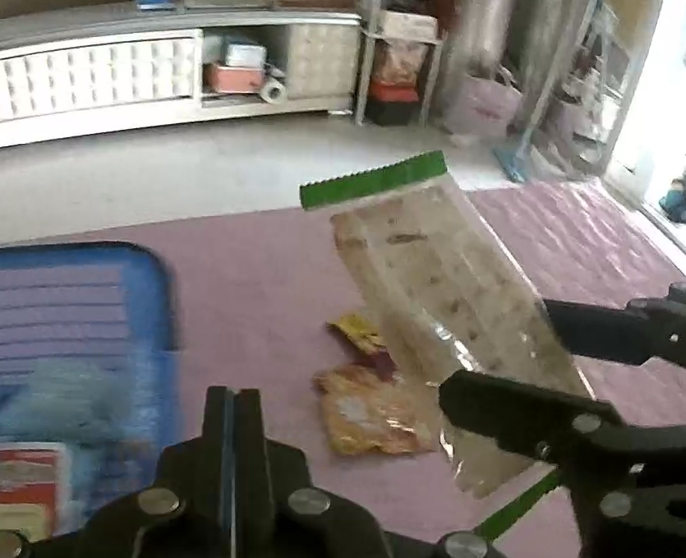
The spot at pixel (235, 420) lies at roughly 0.3 ft from the camera.
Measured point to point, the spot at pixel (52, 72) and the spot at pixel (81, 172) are 1.1 ft apart.
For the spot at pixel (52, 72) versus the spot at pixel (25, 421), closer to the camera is the spot at pixel (25, 421).
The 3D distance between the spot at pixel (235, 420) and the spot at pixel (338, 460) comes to 0.9 ft.
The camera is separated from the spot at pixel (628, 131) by 5.6 ft.
